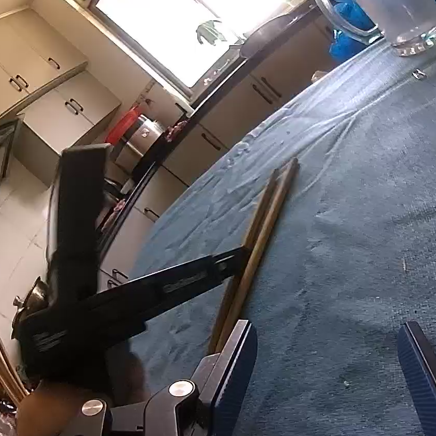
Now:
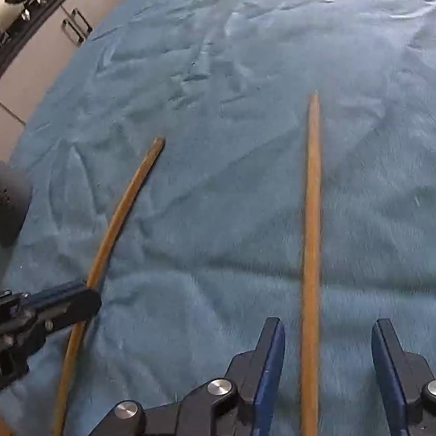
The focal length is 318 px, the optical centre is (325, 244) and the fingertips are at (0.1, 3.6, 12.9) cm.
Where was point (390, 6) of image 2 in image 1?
[300, 181]
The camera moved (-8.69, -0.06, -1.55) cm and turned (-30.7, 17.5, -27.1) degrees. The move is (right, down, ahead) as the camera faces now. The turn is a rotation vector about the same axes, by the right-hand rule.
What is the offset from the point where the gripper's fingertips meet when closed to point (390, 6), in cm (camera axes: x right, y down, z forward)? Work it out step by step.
Match in image 1: (300, 181)
Lens distortion: too large to triangulate
Depth ≈ 20.8 cm
Right of the camera ≈ 5.4 cm
Down from the camera ≈ -20.0 cm
From the fingertips = (right, down, depth) - fingertips = (5.4, -20.0, 20.8) - (0.1, 3.6, 12.9) = (5.3, -23.6, 7.9) cm
If I closed now, would that point be between the fingertips? no
